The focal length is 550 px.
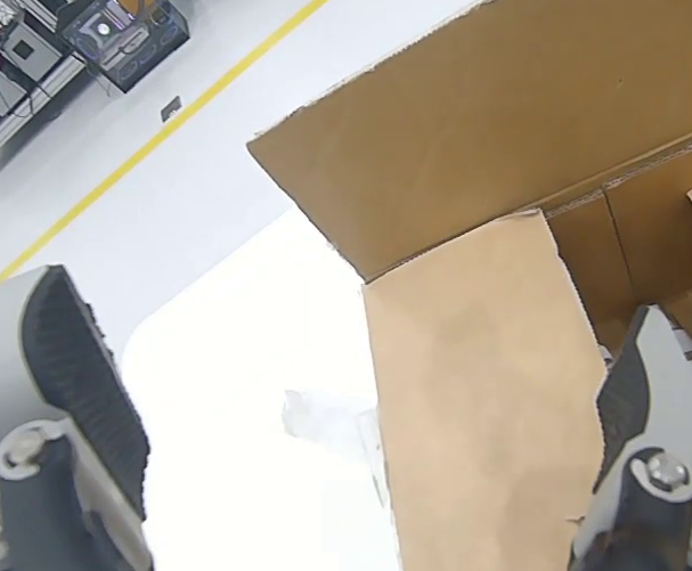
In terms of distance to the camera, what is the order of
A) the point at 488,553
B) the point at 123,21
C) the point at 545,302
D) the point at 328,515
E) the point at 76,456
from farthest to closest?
1. the point at 123,21
2. the point at 328,515
3. the point at 545,302
4. the point at 488,553
5. the point at 76,456

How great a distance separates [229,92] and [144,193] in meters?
0.56

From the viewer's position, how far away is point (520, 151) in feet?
0.95

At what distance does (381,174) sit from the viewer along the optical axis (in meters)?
0.29

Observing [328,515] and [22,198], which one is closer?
[328,515]

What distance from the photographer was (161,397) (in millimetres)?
611

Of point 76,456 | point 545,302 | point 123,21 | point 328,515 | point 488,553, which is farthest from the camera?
point 123,21

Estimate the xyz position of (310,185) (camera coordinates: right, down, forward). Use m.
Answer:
(-0.019, -0.054, 0.293)

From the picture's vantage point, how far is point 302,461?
0.48m

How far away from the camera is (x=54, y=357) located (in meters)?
0.09

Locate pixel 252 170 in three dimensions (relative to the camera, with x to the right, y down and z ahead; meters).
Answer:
(-0.328, -0.405, 1.931)

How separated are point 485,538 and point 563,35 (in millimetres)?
234

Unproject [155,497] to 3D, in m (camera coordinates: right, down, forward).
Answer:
(-0.192, 0.214, 0.549)

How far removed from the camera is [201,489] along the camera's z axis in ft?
1.72

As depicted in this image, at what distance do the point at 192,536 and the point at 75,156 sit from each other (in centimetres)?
285.6

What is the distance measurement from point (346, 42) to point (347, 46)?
26 millimetres

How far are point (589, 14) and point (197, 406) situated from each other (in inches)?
19.50

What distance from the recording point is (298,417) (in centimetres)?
50.8

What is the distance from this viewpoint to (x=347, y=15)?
2132mm

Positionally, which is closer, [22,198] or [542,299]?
[542,299]

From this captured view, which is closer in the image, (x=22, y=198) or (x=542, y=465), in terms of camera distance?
(x=542, y=465)

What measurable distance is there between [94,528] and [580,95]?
0.921ft

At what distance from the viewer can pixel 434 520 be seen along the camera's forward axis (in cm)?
25.7
